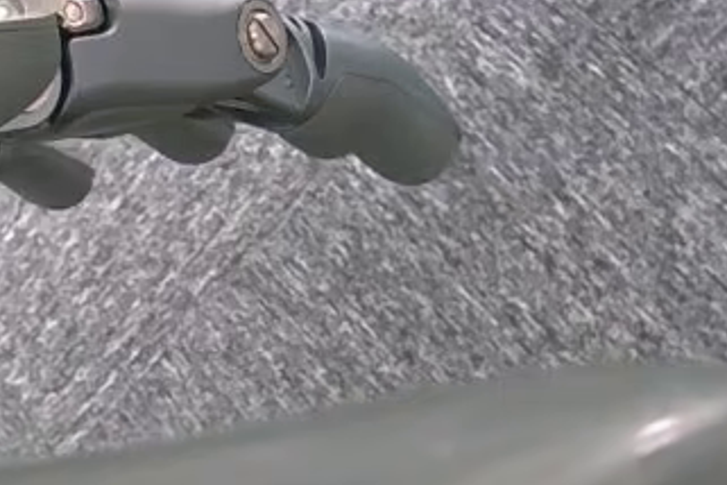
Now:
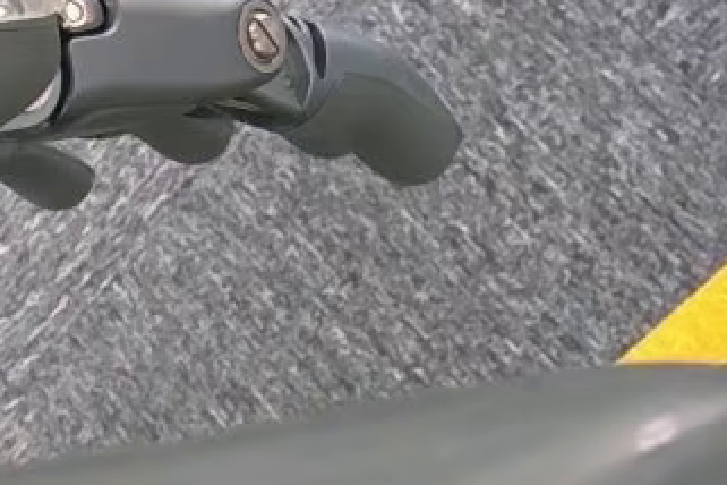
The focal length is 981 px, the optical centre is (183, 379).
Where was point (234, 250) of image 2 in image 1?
[285, 327]
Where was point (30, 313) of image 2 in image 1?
[79, 389]
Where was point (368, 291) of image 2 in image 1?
[424, 369]
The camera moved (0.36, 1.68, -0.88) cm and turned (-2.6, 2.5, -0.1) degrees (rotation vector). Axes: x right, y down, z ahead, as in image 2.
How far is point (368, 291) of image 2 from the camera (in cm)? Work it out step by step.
Match in image 1: (424, 369)
Lens distortion: small
With the camera's turn undone = (424, 369) rotated by (2.6, -2.5, 0.1) degrees = (379, 325)
Shift in y = 325 - 291 = 34 px
Pixels from centre = 325 - 379 = -54 px
Depth = (focal length * move down - pixels from centre * move ahead) / shift = (981 * 1.68 - (-54) * (-0.88)) / 34 = (1648.08 - 47.52) / 34 = 1600.56 / 34 = 47.1 cm
